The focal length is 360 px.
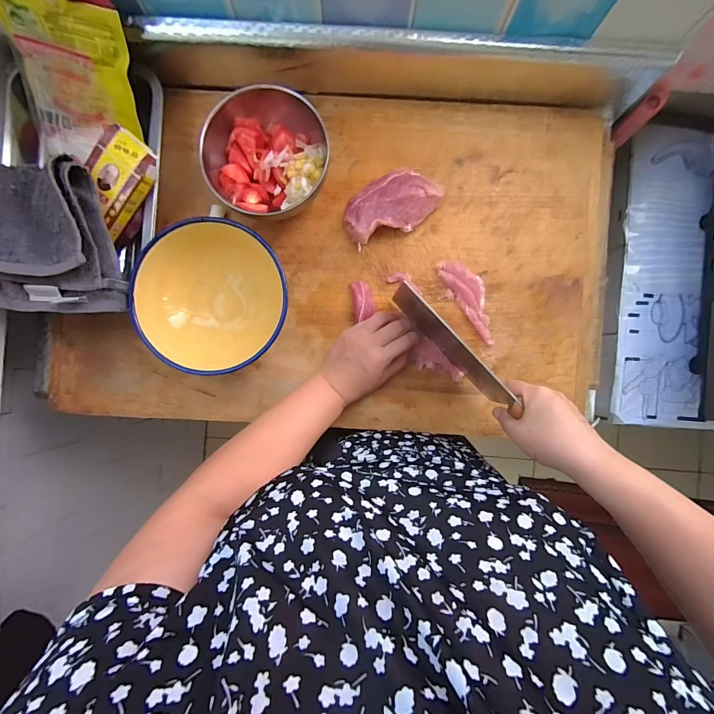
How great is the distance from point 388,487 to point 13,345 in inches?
24.80

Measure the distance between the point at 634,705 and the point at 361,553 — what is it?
0.455ft

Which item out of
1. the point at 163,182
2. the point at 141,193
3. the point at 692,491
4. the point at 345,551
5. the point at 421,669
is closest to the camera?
the point at 421,669

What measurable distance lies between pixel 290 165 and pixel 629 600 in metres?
0.492

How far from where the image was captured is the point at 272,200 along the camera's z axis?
447 mm

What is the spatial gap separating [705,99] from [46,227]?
94.7 cm

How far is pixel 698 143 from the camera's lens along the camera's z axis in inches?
23.16

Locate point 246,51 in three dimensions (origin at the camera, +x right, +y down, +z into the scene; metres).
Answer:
(-0.144, -0.399, 0.464)

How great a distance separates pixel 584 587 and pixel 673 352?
1.891 ft

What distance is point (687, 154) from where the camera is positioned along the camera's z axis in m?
0.593

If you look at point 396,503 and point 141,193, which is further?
point 141,193

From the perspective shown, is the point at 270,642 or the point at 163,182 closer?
the point at 270,642

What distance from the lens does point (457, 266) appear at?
1.523 ft

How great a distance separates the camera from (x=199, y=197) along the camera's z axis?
0.478 metres

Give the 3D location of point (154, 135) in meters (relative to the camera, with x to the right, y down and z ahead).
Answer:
(-0.248, -0.272, 0.436)

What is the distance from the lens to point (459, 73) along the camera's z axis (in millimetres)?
460

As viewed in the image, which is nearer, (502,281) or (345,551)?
(345,551)

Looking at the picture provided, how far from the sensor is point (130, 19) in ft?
1.314

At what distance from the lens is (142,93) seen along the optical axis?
42.6 centimetres

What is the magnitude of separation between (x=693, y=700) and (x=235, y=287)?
48.8 centimetres

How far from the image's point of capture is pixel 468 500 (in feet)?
0.871

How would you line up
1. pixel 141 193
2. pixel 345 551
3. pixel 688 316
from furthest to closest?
pixel 688 316 > pixel 141 193 > pixel 345 551

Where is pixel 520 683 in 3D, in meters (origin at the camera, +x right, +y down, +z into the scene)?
(0.074, 0.149, 0.162)
